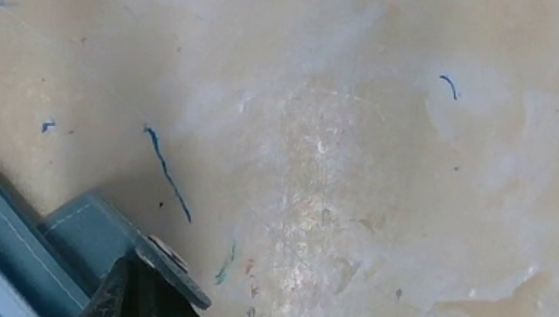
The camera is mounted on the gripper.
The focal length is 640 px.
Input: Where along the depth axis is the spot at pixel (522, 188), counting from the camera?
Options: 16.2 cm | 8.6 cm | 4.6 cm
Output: 16.2 cm
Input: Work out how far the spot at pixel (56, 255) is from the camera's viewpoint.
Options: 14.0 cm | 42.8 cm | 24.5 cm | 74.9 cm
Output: 14.0 cm
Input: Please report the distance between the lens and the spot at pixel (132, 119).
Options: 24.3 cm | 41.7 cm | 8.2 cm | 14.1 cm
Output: 14.1 cm
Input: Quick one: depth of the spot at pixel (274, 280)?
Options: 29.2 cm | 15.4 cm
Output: 15.4 cm
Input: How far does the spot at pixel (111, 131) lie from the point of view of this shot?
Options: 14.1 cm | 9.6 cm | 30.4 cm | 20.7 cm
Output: 14.1 cm
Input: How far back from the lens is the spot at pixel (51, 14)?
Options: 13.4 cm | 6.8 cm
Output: 13.4 cm
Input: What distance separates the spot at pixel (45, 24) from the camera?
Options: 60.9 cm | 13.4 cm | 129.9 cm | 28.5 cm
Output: 13.4 cm
